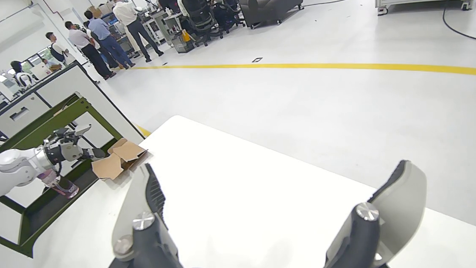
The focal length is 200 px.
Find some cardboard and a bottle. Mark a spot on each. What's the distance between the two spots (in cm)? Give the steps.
Cardboard: at (126, 154), depth ≈ 59.1 cm
Bottle: at (51, 178), depth ≈ 81.0 cm
Gap across the image ≈ 53.1 cm
Depth gap = 81.0 − 59.1 = 21.9 cm
Total distance = √(gap across the image² + depth gap²) = √(53.1² + 21.9²) = 57.4 cm
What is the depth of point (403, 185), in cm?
7.8
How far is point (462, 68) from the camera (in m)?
1.324
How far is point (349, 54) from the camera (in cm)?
196.3
